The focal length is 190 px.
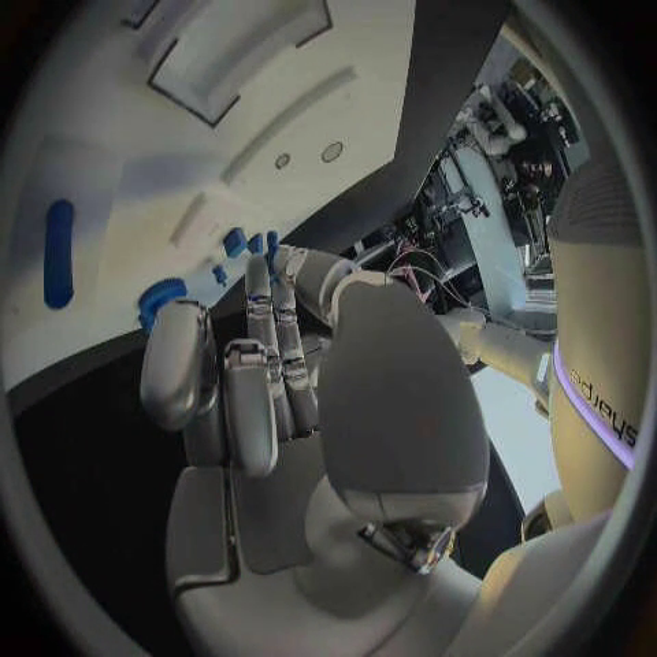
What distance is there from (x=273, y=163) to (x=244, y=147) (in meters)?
0.029

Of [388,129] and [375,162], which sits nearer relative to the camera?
[388,129]

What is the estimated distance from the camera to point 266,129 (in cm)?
9.2

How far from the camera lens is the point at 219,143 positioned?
8.2 cm

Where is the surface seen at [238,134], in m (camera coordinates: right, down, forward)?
(-0.054, -0.098, 0.085)

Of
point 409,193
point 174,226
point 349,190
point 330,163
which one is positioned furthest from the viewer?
point 409,193

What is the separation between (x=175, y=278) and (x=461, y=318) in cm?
56.6

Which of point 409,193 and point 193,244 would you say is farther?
point 409,193

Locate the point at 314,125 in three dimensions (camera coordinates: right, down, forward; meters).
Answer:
(-0.007, -0.118, 0.104)

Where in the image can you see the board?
[164,152]

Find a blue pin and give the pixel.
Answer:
(58, 252)

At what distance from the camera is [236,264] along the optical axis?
0.836 ft

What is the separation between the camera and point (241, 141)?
0.299ft

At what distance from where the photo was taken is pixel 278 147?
0.354 ft

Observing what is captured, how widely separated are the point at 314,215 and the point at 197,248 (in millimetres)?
175

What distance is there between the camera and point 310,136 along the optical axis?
113 mm

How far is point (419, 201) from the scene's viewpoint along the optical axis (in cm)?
48.9

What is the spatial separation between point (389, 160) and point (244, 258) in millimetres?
241

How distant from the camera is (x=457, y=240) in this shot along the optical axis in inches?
45.42
